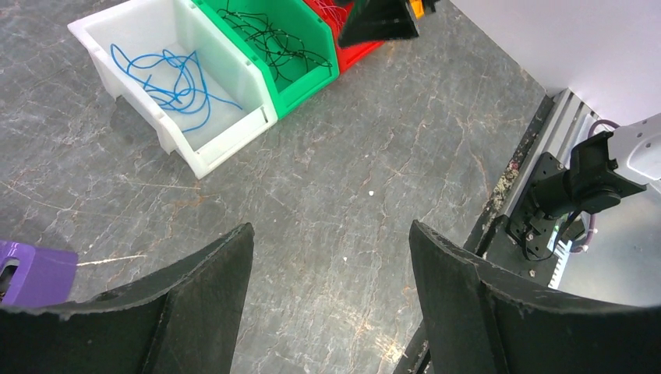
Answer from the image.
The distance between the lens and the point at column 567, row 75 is 68.8 centimeters.
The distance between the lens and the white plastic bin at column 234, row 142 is 37.6 centimeters.
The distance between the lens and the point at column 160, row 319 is 6.9 centimeters.
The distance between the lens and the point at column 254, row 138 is 39.7 centimeters.
